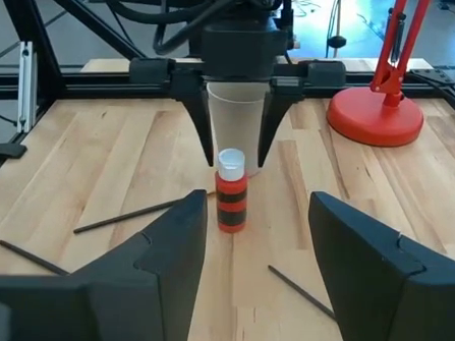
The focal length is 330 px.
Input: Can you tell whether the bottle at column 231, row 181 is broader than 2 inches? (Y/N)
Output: N
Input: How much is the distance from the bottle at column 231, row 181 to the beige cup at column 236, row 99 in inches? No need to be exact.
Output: 4
